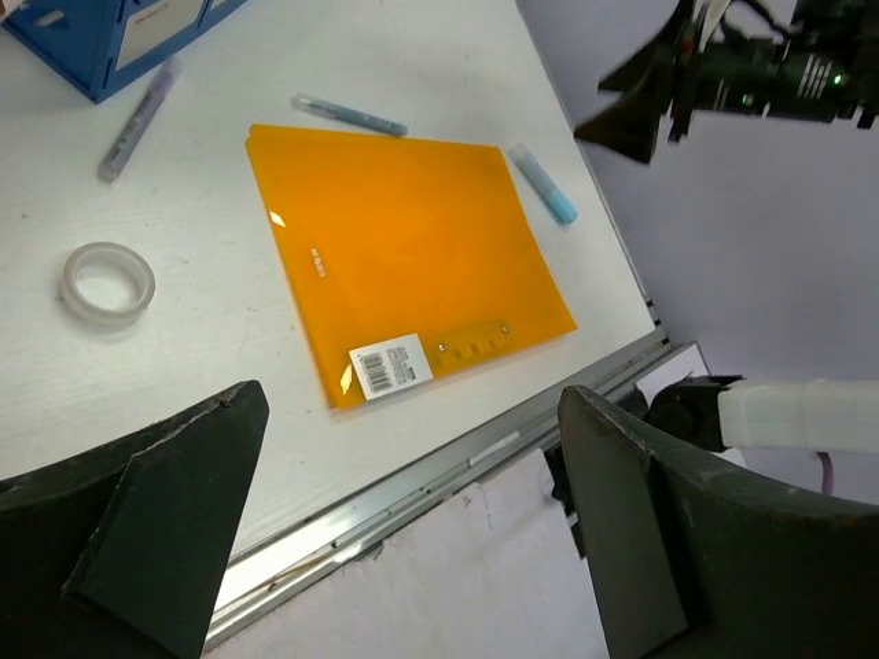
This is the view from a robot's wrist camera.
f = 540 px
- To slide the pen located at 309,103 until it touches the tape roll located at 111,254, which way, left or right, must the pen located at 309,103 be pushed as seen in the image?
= left
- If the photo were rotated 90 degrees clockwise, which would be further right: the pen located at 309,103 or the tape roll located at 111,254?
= the pen
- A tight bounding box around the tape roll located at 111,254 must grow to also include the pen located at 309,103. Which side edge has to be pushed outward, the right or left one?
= right
